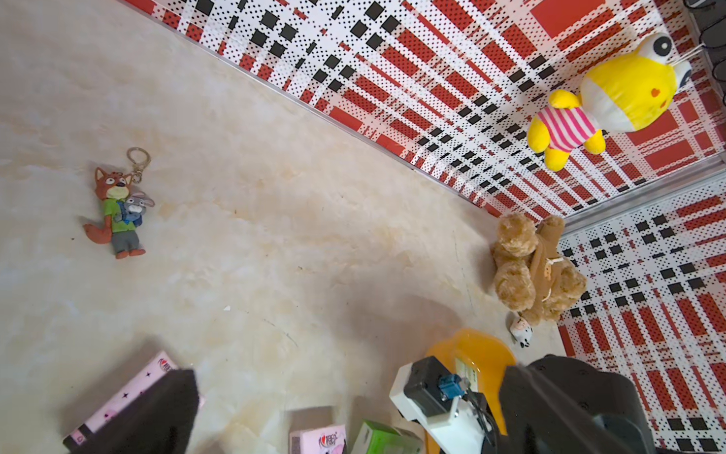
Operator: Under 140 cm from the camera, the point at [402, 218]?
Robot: Yep.
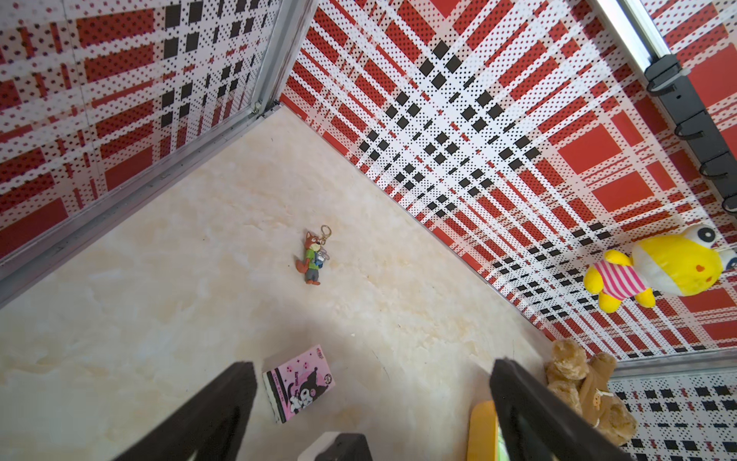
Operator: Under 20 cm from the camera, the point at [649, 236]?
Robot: Nope.
